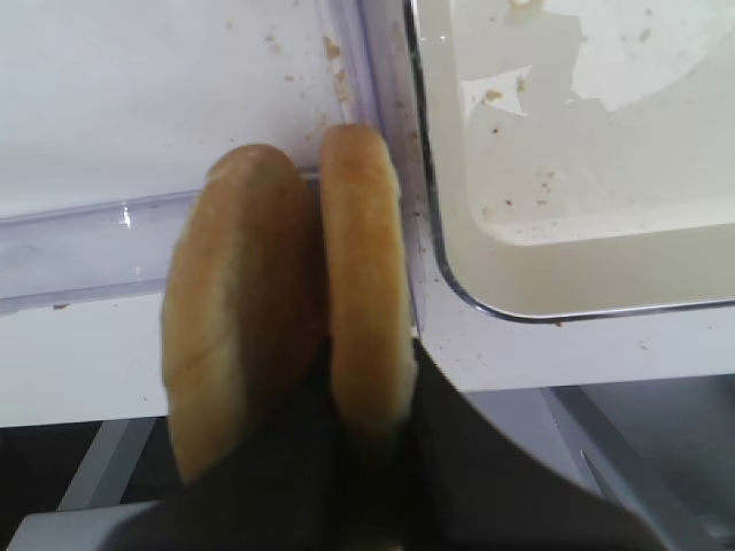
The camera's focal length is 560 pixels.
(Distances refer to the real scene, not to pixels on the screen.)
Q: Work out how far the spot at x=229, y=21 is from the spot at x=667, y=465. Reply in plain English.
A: The distance separating the spot at x=229, y=21 and the spot at x=667, y=465 is roughly 36.4cm.
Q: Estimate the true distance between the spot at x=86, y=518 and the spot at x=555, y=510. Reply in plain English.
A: Straight-line distance, the spot at x=86, y=518 to the spot at x=555, y=510: 28.8cm.
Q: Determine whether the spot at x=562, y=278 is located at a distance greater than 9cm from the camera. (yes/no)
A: yes
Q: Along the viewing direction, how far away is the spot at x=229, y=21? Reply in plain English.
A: Seen from the camera, the spot at x=229, y=21 lies at a depth of 14.5cm.
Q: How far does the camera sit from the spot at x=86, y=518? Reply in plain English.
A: The camera is separated from the spot at x=86, y=518 by 27.6cm.
